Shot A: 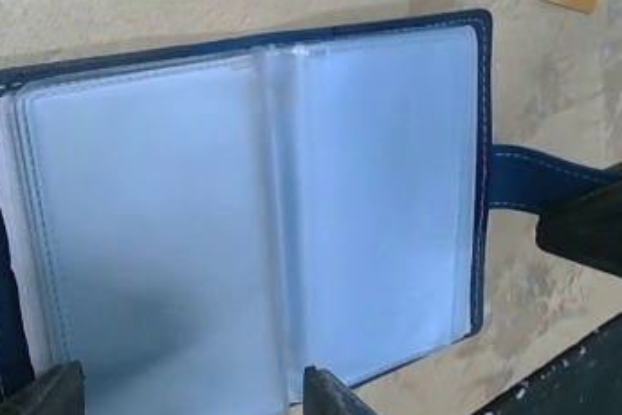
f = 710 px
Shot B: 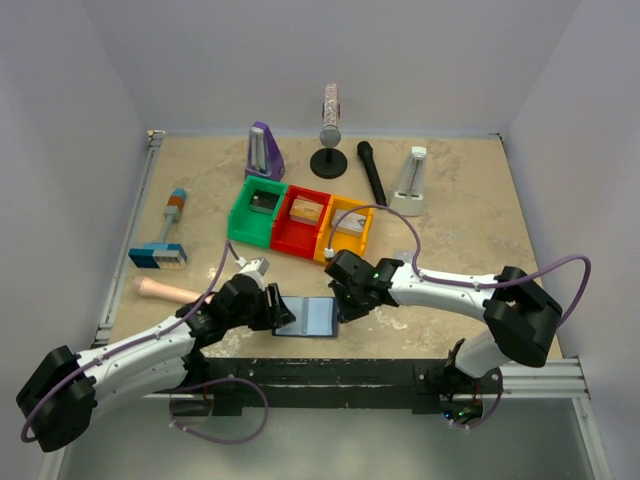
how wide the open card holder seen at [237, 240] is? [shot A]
Around 9.5 centimeters.
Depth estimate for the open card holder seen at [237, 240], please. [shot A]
Around 16.8 centimeters.
